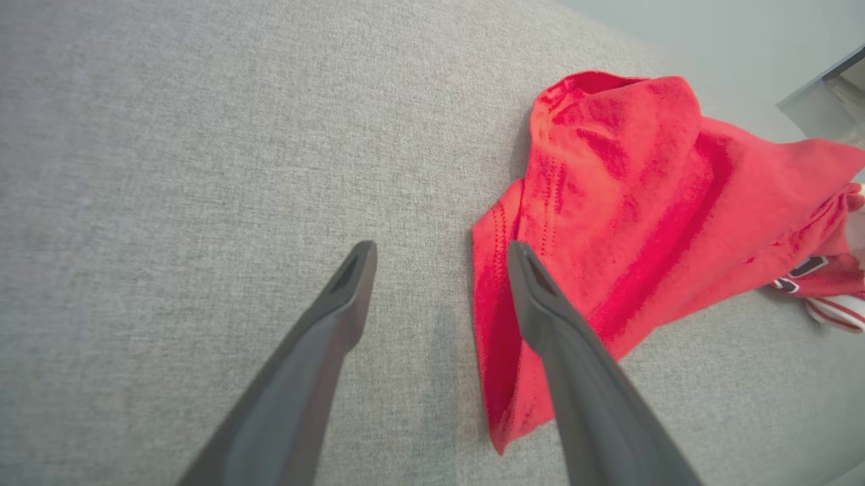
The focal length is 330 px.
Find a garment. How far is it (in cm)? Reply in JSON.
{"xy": [628, 209], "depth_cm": 16.9}
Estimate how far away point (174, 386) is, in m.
0.10
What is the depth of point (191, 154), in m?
0.13
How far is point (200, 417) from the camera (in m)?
0.10
